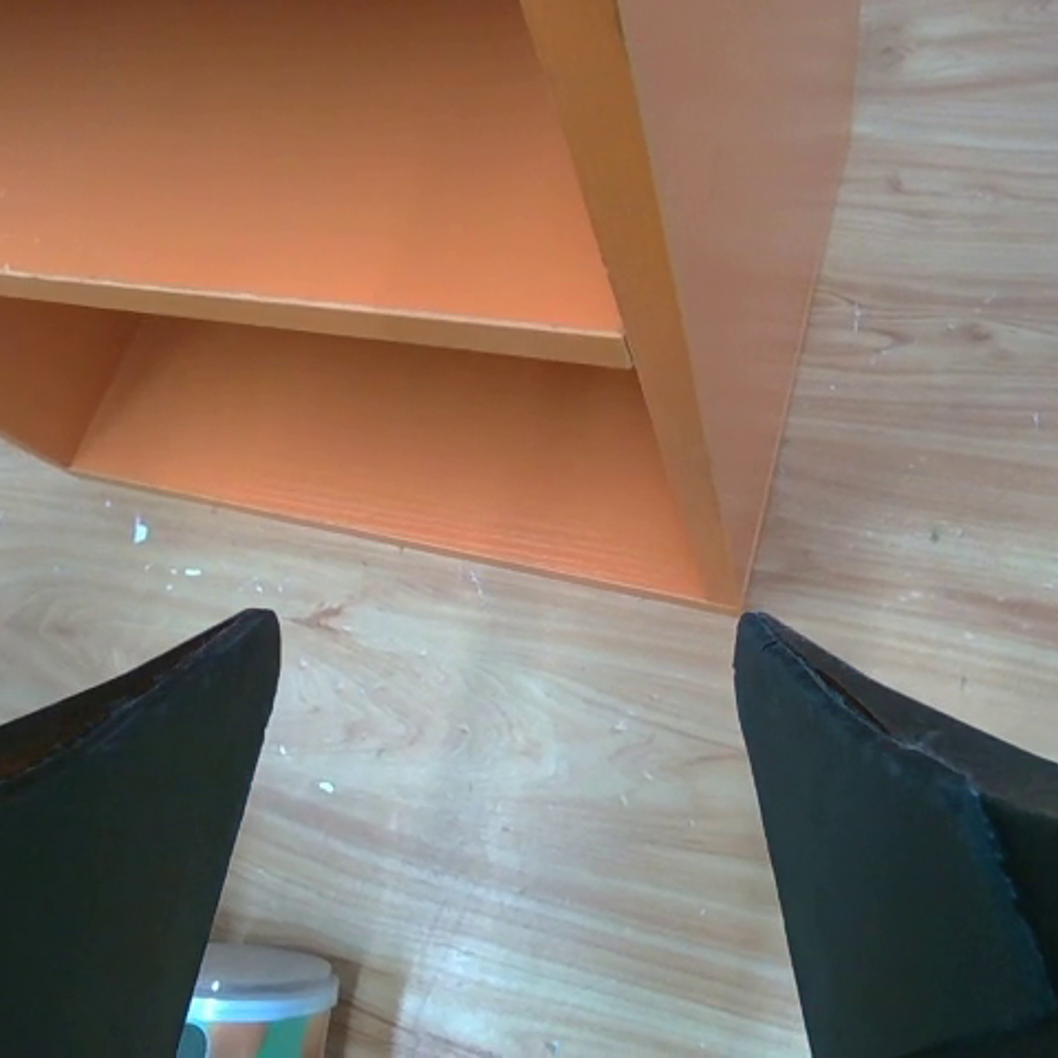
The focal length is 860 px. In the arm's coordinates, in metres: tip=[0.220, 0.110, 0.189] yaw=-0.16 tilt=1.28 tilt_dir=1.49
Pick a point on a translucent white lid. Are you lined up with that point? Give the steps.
Translucent white lid: pixel (250, 981)
Where the gripper would land, going straight down: (650, 769)
Error right in the image ≈ -0.122 m
Error up in the image ≈ -0.068 m
Image right, in the arm's axes = (cos(yaw), sin(yaw)) = (cos(-0.16), sin(-0.16)) = (0.987, -0.159)
Image up, in the arm's axes = (-sin(yaw), cos(yaw)) = (0.159, 0.987)
Move = error right × image right + error up × image up = -0.122 × (0.987, -0.159) + (-0.068) × (0.159, 0.987) = (-0.131, -0.048) m
Goal = tip + move = (0.220, 0.110) + (-0.131, -0.048) = (0.089, 0.062) m
Distance to move = √((-0.131)² + (-0.048)²) = 0.140 m
Lined up (within 0.02 m)? 0.140 ≥ 0.02, so no
